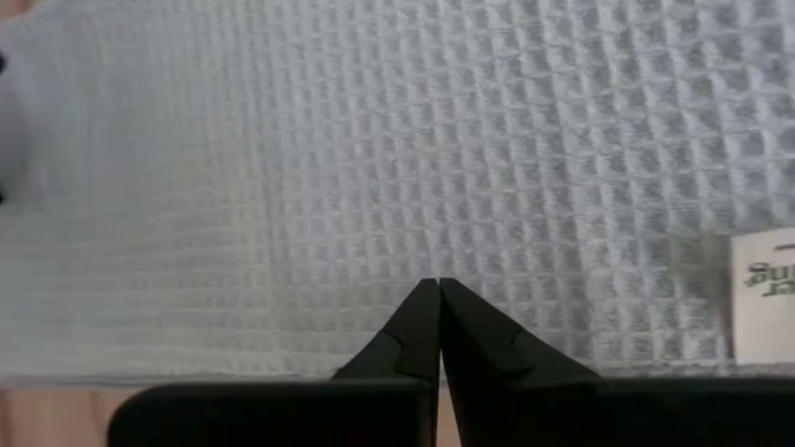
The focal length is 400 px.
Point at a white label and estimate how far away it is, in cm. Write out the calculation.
Position in the image: (760, 296)
Edges: (762, 231), (762, 363)
Size in pixels = 363 - 231 = 132 px
Real size: about 3.2 cm
Depth = focal length * real size / size in pixels = 400 * 3.2 / 132 = 9.7 cm
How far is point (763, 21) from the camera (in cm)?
9.7
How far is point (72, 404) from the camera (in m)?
0.196
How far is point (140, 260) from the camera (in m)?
0.178
